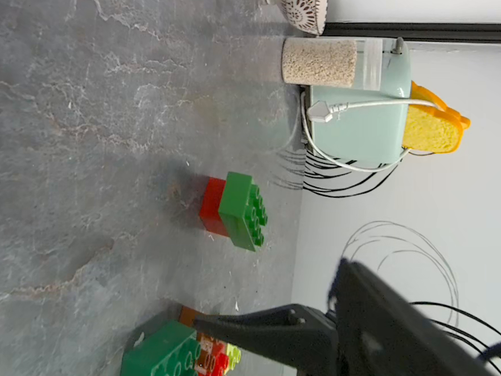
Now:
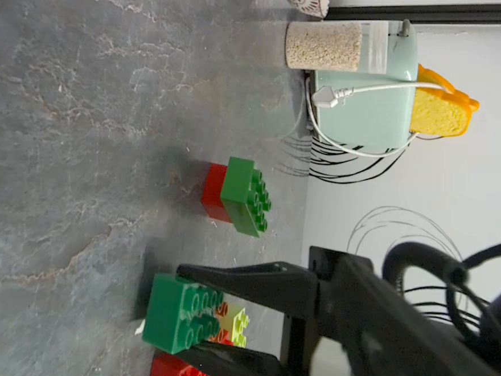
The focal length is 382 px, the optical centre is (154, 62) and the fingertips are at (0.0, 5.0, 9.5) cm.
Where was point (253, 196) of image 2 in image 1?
[250, 210]
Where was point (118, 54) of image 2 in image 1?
[124, 72]
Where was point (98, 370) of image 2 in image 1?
out of view
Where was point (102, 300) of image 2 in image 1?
[103, 313]
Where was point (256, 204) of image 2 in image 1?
[253, 218]
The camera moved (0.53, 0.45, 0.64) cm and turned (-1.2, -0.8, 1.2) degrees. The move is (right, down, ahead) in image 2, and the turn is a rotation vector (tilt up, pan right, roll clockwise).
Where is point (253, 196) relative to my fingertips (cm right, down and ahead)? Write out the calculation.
Match in image 1: (250, 210)
Lens distortion: small
With the camera's turn undone = (250, 210) rotated by (1.2, 0.8, -1.2) degrees = (258, 199)
Shift in x = 258 - 253 = 5 px, too small to triangulate
Depth by eye ≈ 27.3 cm
Right of the camera ≈ 7.0 cm
Down from the camera ≈ 8.9 cm
From the fingertips = (right, down, depth) - fingertips = (7.0, 8.9, 27.3) - (0.0, 5.0, 9.5) = (7.0, 3.9, 17.8) cm
Is that point where the fingertips would close? no
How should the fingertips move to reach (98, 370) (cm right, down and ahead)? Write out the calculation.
Match in image 1: out of view, so can't triangulate
Depth by eye ≈ 19.0 cm
Right of the camera ≈ -2.8 cm
Down from the camera ≈ 14.3 cm
From the fingertips = (right, down, depth) - fingertips = (-2.8, 14.3, 19.0) - (0.0, 5.0, 9.5) = (-2.8, 9.3, 9.5) cm
Is that point where the fingertips would close? no
